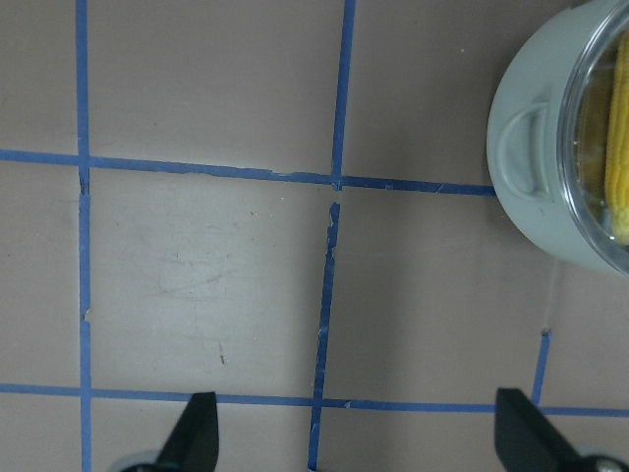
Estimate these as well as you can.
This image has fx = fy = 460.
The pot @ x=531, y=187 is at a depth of 345 mm.
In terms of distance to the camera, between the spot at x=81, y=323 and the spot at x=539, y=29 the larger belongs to the spot at x=81, y=323.
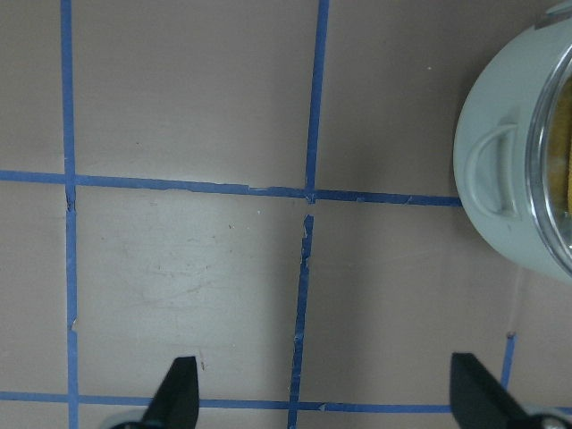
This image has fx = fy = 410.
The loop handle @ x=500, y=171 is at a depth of 314 mm.
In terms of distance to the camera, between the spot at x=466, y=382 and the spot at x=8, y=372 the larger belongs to the spot at x=8, y=372.
